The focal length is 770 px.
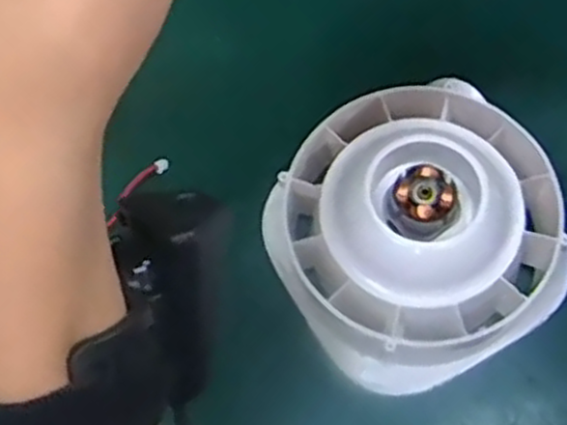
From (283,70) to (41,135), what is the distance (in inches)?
12.55

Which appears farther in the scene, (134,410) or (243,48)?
(243,48)

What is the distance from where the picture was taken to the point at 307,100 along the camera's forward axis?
47.7 centimetres

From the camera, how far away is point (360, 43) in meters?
0.463

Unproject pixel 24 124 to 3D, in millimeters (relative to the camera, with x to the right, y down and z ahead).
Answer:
(-55, -19, 166)

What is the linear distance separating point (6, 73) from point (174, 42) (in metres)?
0.317

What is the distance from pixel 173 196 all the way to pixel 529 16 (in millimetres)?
264

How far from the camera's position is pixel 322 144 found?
0.377 m

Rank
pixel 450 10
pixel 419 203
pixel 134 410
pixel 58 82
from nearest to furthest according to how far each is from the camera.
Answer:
pixel 58 82 < pixel 134 410 < pixel 419 203 < pixel 450 10

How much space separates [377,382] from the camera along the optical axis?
36.8 centimetres

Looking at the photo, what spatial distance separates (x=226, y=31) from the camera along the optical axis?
18.47 inches

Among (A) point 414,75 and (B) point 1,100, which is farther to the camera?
(A) point 414,75

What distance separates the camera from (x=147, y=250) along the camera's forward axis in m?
0.248

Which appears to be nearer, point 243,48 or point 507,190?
point 507,190

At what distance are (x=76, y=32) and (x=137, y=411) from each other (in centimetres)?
10.3

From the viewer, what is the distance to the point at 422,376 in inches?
14.53

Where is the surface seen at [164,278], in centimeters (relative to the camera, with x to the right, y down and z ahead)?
(-3.7, 2.1, 24.4)

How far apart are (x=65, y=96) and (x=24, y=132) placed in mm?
12

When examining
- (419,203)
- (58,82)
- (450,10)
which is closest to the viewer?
(58,82)

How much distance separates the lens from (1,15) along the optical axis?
15.5cm

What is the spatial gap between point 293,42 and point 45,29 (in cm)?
32.5

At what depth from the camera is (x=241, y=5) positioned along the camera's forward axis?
0.464 m

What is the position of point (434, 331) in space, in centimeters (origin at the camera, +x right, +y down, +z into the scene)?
(7.0, 5.5, 35.3)
